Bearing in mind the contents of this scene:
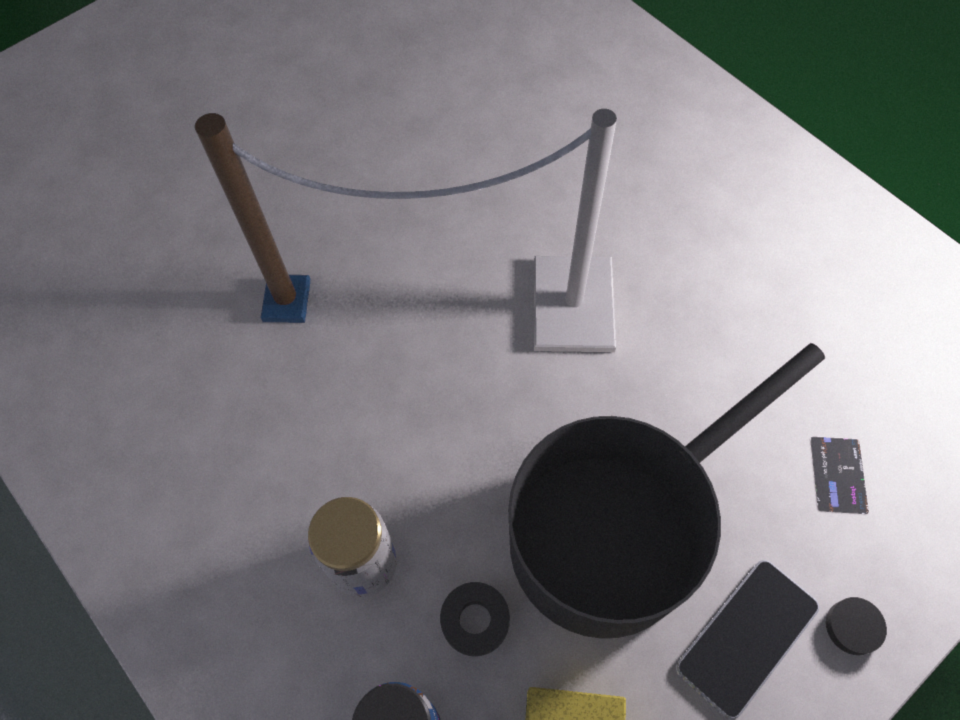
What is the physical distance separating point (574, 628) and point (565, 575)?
6.2cm

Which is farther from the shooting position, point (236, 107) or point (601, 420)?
point (236, 107)

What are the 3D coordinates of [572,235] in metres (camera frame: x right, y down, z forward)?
(0.117, -0.158, 1.078)

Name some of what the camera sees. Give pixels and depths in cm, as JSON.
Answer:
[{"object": "jar", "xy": [352, 546], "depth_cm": 77.9}, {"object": "cap", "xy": [856, 626], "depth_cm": 84.9}]

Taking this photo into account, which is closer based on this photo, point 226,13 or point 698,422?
point 698,422

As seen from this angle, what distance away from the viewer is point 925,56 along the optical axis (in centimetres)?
217.7

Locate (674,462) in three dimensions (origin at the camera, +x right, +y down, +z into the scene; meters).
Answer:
(0.198, 0.104, 0.865)

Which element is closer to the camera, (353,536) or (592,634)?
(353,536)

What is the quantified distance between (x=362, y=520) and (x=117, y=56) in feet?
2.758

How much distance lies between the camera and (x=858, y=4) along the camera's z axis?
2262mm

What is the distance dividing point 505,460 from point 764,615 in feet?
1.020

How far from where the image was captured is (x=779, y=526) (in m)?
0.911

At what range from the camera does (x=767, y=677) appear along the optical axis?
0.837m

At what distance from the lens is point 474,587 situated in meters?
0.869

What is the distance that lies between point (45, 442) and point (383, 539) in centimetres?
44.2

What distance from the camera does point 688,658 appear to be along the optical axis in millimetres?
845

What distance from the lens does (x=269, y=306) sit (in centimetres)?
102.3

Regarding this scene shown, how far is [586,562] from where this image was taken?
35.15 inches
